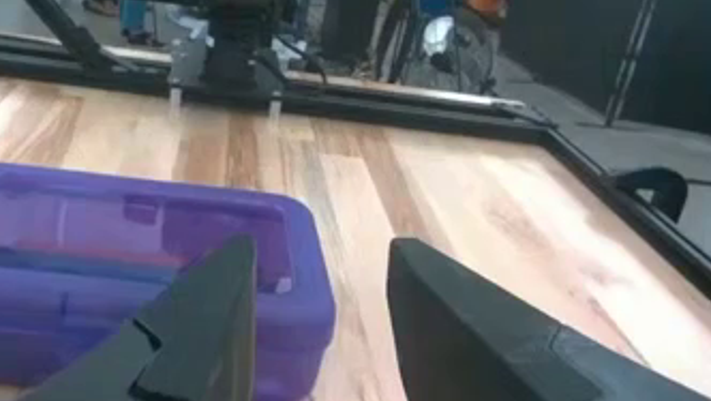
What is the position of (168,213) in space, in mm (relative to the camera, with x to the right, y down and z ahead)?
(-114, 8, 413)

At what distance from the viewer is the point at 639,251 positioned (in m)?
0.588

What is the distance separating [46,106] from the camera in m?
0.647

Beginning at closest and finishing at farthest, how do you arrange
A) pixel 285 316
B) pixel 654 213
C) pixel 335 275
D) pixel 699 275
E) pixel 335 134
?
pixel 285 316
pixel 335 275
pixel 699 275
pixel 654 213
pixel 335 134

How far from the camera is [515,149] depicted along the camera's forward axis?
2.515 ft

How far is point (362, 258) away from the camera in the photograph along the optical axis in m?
0.487

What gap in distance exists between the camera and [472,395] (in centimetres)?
7.9

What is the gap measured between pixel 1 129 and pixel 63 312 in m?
0.353

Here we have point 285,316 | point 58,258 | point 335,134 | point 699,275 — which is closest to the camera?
point 285,316

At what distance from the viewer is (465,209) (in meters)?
0.596

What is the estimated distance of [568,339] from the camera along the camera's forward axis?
0.076 metres

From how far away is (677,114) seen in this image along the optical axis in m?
4.153

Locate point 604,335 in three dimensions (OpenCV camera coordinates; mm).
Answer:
(152, 83, 465)

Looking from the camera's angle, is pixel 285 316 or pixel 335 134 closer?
pixel 285 316

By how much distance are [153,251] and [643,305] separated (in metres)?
0.334

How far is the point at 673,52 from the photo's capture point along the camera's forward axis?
13.164 feet

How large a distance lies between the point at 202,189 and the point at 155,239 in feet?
0.136

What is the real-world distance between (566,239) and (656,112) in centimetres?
393.1

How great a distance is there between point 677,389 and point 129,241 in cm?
38.5

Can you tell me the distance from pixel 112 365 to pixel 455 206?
0.543 meters

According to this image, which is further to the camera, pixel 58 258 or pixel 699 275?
pixel 699 275

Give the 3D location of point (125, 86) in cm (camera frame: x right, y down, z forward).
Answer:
(-26.1, -12.8, 75.3)

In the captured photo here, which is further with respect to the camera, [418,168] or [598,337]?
[418,168]
